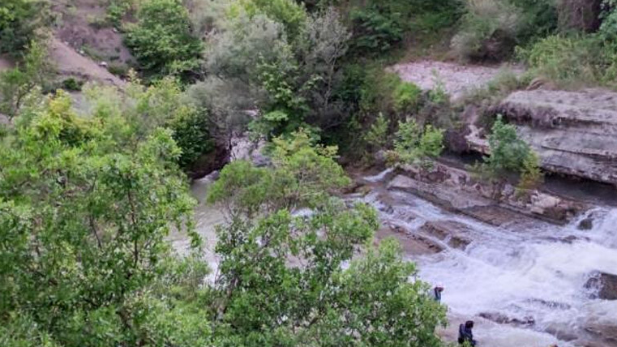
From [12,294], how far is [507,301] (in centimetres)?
1139

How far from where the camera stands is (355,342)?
7.37 meters

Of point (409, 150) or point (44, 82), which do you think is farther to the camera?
point (44, 82)

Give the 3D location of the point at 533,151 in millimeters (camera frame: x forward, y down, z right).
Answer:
(18821, -622, 6413)

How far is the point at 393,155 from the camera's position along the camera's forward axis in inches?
896

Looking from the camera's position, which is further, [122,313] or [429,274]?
[429,274]

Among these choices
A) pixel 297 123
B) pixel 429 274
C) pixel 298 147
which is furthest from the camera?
pixel 297 123

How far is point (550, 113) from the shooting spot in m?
19.3

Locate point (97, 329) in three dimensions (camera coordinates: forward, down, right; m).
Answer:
(5.80, 1.40, -1.89)

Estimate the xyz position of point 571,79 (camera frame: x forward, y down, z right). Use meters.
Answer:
(20.93, -2.93, 8.26)

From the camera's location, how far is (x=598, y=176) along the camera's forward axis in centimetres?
1712

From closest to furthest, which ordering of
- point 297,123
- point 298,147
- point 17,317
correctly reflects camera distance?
point 17,317
point 298,147
point 297,123

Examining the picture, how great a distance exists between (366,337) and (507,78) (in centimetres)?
1662

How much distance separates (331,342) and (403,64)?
846 inches

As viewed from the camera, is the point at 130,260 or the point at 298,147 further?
the point at 298,147

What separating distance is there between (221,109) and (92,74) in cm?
1113

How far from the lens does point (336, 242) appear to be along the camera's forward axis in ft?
26.8

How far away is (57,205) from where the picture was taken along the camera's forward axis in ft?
21.3

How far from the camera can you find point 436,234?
60.1 feet

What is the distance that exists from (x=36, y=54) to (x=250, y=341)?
66.0ft

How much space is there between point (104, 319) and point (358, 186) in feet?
58.8

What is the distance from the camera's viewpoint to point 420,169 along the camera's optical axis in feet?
72.9

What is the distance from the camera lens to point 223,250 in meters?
7.98
